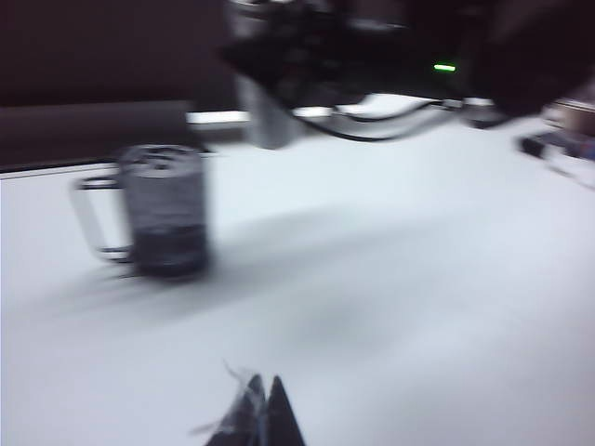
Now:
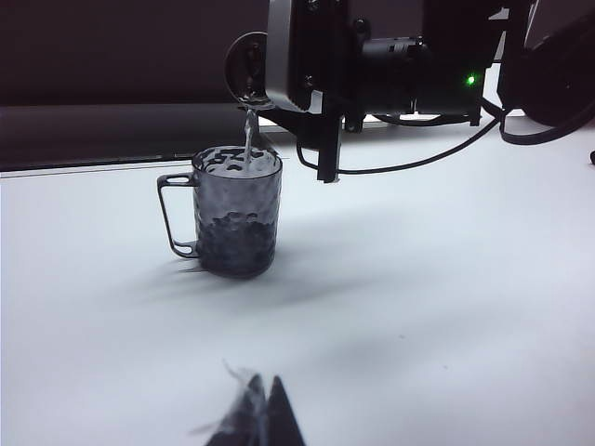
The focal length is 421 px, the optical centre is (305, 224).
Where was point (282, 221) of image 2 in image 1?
[219, 221]
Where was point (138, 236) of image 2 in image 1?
[67, 244]
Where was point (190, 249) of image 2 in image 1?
[123, 254]
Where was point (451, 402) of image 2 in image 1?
[389, 383]
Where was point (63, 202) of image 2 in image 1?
out of view
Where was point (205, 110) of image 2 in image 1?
[138, 110]
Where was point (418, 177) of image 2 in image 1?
[358, 170]
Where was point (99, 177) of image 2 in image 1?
[23, 185]
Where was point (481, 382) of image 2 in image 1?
[417, 361]
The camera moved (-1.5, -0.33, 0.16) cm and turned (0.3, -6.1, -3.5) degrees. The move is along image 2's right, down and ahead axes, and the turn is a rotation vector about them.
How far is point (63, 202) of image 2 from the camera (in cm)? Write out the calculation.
Same point in image 1: out of view, so can't triangulate
Depth by eye ≈ 47.0 cm
